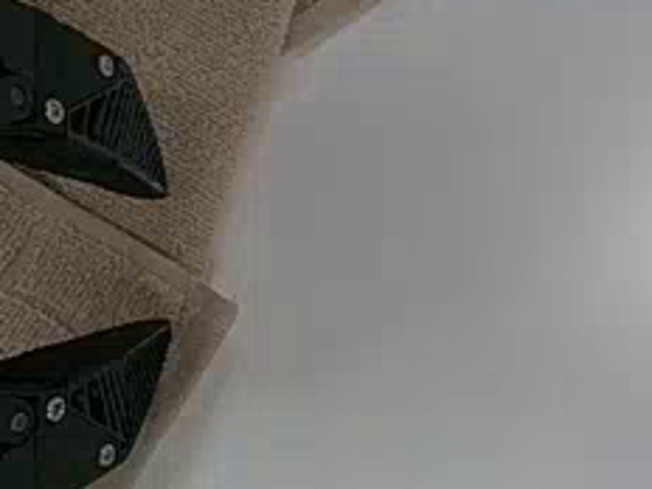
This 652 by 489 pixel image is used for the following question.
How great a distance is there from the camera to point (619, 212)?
0.250m

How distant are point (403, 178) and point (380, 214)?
0.056ft

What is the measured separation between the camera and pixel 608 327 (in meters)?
0.244

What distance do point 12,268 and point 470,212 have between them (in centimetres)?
16.1

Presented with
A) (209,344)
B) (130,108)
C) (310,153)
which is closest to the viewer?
(130,108)

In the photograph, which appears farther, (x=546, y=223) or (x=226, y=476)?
(x=546, y=223)

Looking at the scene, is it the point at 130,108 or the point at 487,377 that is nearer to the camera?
the point at 130,108

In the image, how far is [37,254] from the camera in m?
0.199

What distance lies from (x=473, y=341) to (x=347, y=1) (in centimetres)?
14.0

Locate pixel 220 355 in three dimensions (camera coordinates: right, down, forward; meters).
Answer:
(-0.036, 0.039, 0.216)

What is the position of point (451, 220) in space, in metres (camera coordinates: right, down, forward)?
(0.049, -0.009, 0.236)

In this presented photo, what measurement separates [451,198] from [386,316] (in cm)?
5.3

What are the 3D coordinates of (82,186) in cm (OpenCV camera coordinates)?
(-7.6, -1.8, 20.0)

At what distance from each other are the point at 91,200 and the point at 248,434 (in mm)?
94

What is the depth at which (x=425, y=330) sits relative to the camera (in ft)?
0.755

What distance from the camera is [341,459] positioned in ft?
0.724

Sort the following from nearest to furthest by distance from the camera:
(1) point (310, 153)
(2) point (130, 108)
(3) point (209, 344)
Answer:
(2) point (130, 108) < (3) point (209, 344) < (1) point (310, 153)

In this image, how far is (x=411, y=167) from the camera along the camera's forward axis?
0.771 feet

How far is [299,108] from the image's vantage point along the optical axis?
0.229m

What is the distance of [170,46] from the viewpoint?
20.6cm

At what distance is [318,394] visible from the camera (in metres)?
0.221

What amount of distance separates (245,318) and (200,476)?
0.056 meters

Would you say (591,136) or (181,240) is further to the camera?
(591,136)
